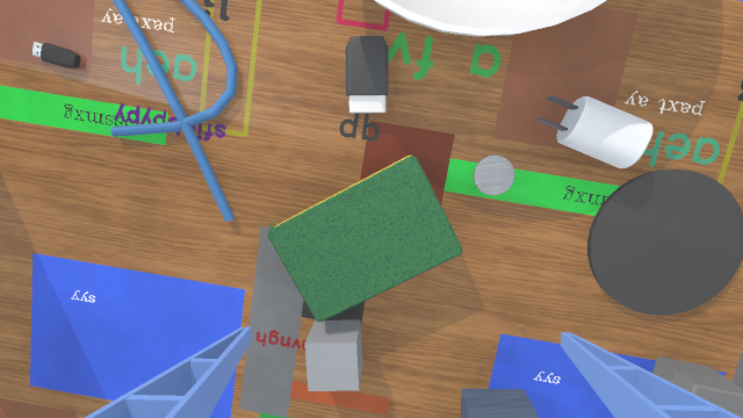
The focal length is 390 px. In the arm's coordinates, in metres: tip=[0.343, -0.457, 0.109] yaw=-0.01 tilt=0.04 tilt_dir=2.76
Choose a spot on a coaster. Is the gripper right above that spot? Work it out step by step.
Coaster: at (666, 242)
Spot straight below the gripper: (399, 260)
Offset right in the picture ≈ 0.162 m
Offset up in the picture ≈ 0.009 m
Picture right, in the arm's axes = (cos(yaw), sin(yaw)) = (cos(-0.01), sin(-0.01)) = (1.000, -0.010)
Picture up, in the arm's axes = (-sin(yaw), cos(yaw)) = (0.010, 1.000)
Move = offset right · picture right + offset up · picture up = 0.162 · (1.000, -0.010) + 0.009 · (0.010, 1.000) = (0.162, 0.007) m
New position = tip + move = (0.343, -0.457) + (0.162, 0.007) = (0.505, -0.450) m
Length of the move = √(0.162² + 0.007²) = 0.162 m
Lined up (within 0.02 m)? 0.162 ≥ 0.02, so no
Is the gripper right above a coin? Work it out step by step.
Coin: at (493, 174)
Spot straight below the gripper: (399, 260)
Offset right in the picture ≈ 0.058 m
Offset up in the picture ≈ 0.048 m
Picture right, in the arm's axes = (cos(yaw), sin(yaw)) = (cos(-0.01), sin(-0.01)) = (1.000, -0.010)
Picture up, in the arm's axes = (-sin(yaw), cos(yaw)) = (0.010, 1.000)
Move = offset right · picture right + offset up · picture up = 0.058 · (1.000, -0.010) + 0.048 · (0.010, 1.000) = (0.058, 0.047) m
New position = tip + move = (0.343, -0.457) + (0.058, 0.047) = (0.401, -0.410) m
Length of the move = √(0.058² + 0.047²) = 0.075 m
Lined up (within 0.02 m)? 0.075 ≥ 0.02, so no
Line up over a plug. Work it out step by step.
Plug: at (367, 73)
Spot straight below the gripper: (399, 260)
Offset right in the picture ≈ -0.020 m
Offset up in the picture ≈ 0.105 m
Picture right, in the arm's axes = (cos(yaw), sin(yaw)) = (cos(-0.01), sin(-0.01)) = (1.000, -0.010)
Picture up, in the arm's axes = (-sin(yaw), cos(yaw)) = (0.010, 1.000)
Move = offset right · picture right + offset up · picture up = -0.020 · (1.000, -0.010) + 0.105 · (0.010, 1.000) = (-0.019, 0.105) m
New position = tip + move = (0.343, -0.457) + (-0.019, 0.105) = (0.324, -0.352) m
Length of the move = √((-0.019)² + 0.105²) = 0.107 m
Already lined up (within 0.02 m)? 0.107 ≥ 0.02, so no
